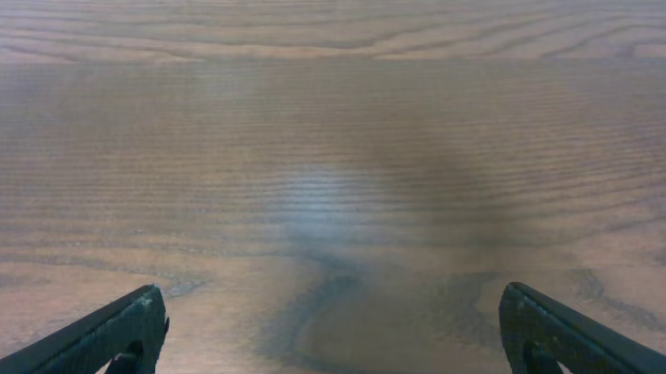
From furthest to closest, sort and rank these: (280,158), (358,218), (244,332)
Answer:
(280,158), (358,218), (244,332)

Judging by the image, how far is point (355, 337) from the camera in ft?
0.579

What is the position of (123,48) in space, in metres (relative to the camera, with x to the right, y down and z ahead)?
(-0.175, -0.116, 0.283)

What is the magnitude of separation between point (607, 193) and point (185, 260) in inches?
10.40

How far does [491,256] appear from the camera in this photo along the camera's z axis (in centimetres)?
20.0

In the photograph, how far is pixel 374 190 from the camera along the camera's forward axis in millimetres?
221

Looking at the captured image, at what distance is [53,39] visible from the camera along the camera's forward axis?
0.288 meters

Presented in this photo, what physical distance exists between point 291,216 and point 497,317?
0.126 meters

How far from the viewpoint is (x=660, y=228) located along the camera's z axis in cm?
21.2

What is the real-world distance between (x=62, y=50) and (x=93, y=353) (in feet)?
1.029

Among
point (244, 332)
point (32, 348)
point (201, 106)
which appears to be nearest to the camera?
point (32, 348)

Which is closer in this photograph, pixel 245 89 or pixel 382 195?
pixel 382 195

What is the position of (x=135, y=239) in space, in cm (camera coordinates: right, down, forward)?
(-11.5, 3.1, 19.9)

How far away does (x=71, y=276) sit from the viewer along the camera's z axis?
187 mm

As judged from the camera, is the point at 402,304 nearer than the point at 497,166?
Yes

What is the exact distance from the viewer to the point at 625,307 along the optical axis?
0.616 ft

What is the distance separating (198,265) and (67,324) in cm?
6.9

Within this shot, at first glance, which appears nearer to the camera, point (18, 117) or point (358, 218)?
point (358, 218)

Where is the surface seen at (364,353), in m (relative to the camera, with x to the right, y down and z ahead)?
(0.015, 0.083, 0.173)

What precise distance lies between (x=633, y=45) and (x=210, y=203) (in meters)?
0.372

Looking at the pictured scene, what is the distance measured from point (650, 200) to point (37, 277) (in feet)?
1.208

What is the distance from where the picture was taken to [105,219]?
205mm

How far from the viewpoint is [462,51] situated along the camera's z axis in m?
0.291
